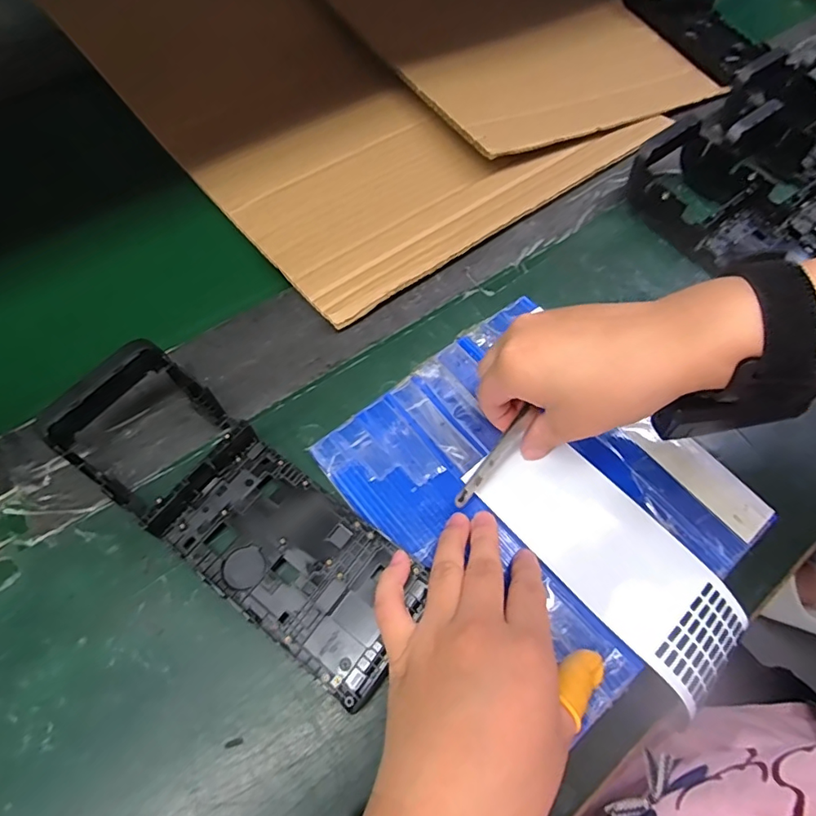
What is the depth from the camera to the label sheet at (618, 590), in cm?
28.4
